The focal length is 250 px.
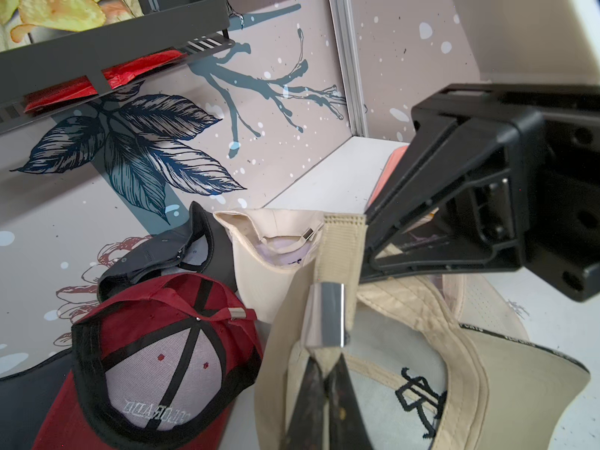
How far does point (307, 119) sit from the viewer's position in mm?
746

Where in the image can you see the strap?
[340,246]

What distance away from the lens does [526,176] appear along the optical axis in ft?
0.283

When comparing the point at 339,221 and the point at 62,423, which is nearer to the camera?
the point at 339,221

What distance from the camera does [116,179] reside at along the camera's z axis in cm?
49.8

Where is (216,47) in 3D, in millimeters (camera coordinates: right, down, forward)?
(-125, -252, 390)

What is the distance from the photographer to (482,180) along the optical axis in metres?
0.088

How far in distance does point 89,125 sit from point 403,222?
54.9cm

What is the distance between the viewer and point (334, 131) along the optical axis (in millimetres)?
822

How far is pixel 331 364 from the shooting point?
0.275 feet

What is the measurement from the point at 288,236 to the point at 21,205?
41.8cm

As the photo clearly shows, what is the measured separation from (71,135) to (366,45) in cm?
68.6

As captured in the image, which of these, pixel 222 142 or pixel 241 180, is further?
pixel 241 180

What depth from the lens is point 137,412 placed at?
330mm

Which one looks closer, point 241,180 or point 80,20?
point 80,20

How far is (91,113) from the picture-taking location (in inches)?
17.72

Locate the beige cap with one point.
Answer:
(470,370)

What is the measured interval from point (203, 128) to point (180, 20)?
0.248m

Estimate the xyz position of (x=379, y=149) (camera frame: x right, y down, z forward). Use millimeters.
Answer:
(227, -202, 696)
